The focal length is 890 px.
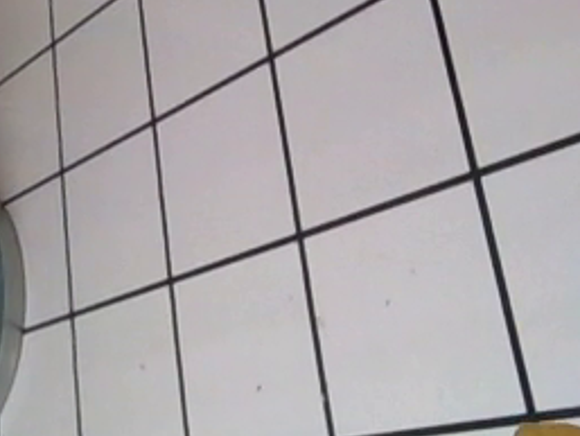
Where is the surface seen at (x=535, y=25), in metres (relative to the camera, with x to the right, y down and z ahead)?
(0.101, -0.080, 0.383)

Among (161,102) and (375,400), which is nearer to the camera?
(375,400)

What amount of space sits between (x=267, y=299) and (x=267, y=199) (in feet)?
0.169

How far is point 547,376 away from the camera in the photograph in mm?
366

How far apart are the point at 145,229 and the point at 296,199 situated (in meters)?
0.120

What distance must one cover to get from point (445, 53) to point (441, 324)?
119mm

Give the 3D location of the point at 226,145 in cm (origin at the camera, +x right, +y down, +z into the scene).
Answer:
(-3.6, -4.0, 49.8)

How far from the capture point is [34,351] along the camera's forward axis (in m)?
0.604

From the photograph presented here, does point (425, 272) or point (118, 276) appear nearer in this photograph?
point (425, 272)

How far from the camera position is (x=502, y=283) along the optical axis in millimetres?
383

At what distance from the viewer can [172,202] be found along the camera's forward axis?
20.62 inches

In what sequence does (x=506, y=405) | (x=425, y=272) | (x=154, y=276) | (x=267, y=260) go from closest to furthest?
(x=506, y=405) → (x=425, y=272) → (x=267, y=260) → (x=154, y=276)

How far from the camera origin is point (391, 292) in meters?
0.417

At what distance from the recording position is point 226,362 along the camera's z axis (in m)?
0.481

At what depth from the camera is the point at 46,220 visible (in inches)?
24.14

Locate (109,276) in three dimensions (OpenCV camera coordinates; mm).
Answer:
(-114, 37, 556)

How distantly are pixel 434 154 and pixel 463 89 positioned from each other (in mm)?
31

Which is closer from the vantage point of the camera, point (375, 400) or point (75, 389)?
point (375, 400)

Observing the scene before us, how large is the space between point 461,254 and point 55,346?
30.6 centimetres

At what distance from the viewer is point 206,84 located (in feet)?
1.689

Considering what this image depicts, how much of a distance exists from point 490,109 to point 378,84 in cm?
6.1

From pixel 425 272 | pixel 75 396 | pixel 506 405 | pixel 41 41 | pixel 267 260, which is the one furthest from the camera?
pixel 41 41

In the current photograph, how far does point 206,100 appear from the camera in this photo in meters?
0.513
